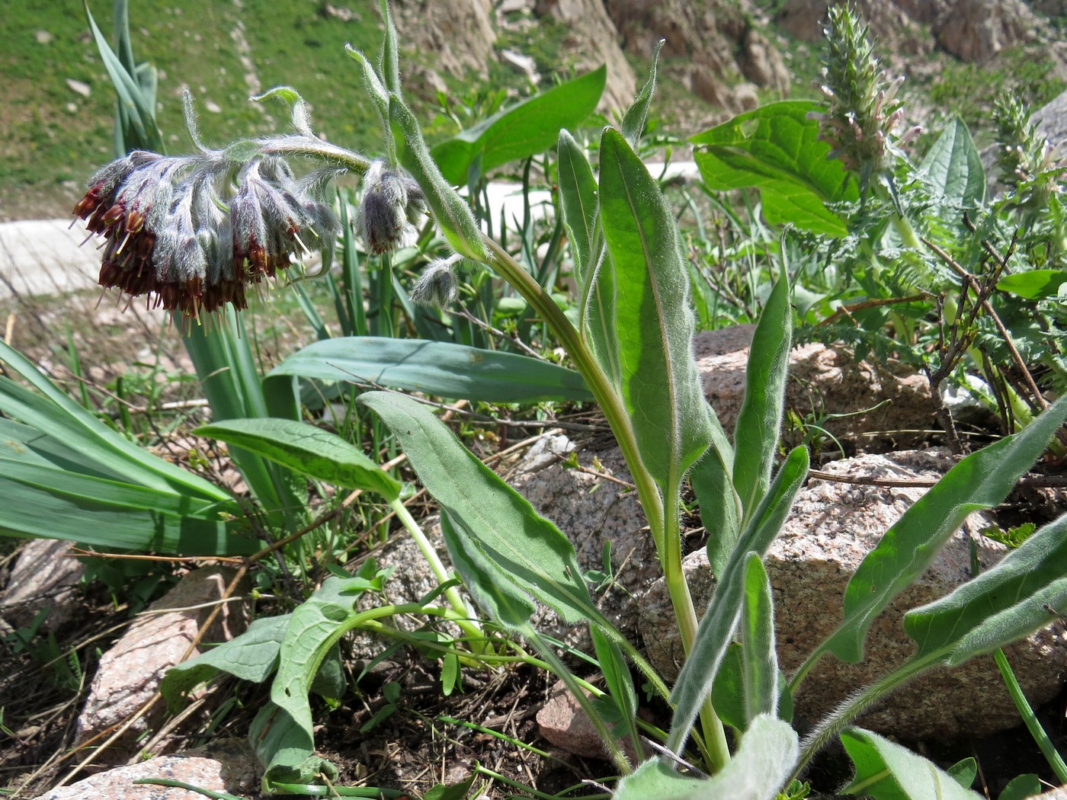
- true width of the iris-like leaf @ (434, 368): 23 millimeters
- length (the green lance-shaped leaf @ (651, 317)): 110 millimeters
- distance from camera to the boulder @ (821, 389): 414 millimeters
